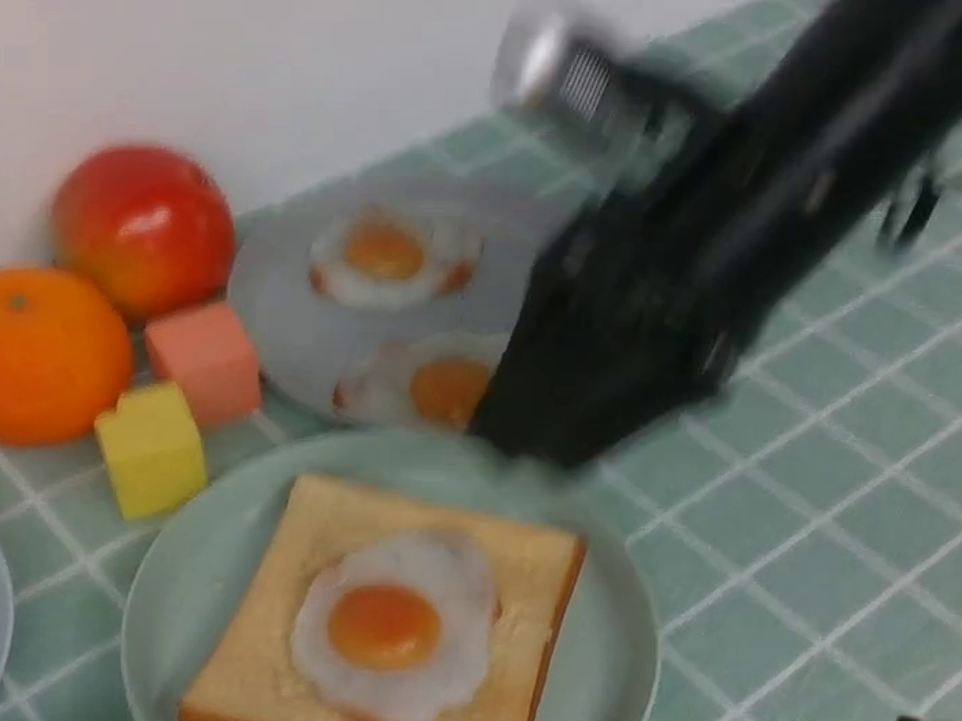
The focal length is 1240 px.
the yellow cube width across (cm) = 3.6
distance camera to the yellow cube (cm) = 47.0
